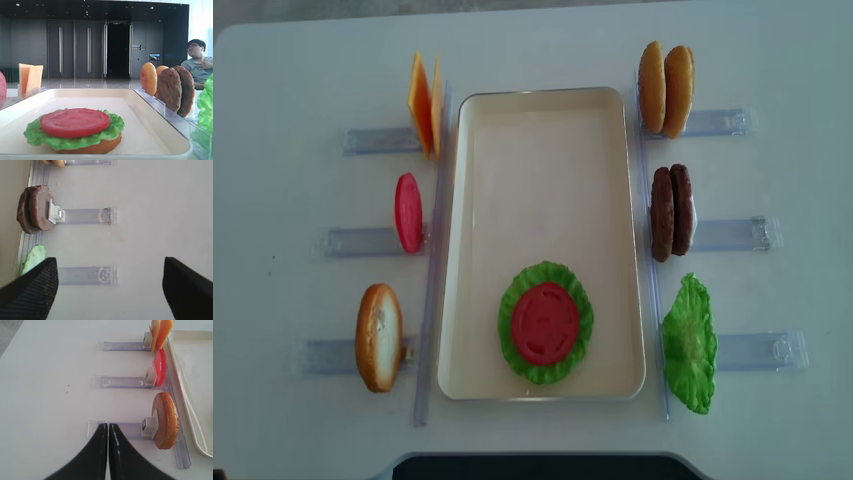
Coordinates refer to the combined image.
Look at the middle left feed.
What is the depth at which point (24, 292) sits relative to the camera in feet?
0.264

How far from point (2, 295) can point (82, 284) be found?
0.999ft

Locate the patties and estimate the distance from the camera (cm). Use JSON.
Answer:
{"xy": [34, 209], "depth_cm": 31.7}

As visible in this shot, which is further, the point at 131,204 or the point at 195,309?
the point at 131,204

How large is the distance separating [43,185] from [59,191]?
7.7 centimetres

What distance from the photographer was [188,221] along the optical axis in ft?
1.256

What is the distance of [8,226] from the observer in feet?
1.348

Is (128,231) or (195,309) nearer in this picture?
(195,309)

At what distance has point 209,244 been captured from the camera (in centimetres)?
37.0

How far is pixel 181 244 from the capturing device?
1.227 ft

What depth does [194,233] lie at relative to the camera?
0.377m

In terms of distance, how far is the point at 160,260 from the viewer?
37.1 centimetres

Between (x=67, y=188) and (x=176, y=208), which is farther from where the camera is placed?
(x=67, y=188)

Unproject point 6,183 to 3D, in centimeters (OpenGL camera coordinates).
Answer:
(-23.4, 13.4, -43.6)

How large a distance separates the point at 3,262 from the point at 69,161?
267 mm

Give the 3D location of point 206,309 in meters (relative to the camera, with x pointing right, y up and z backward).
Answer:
(0.039, -0.027, -0.073)

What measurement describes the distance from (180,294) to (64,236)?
328 millimetres

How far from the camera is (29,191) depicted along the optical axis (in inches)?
13.08
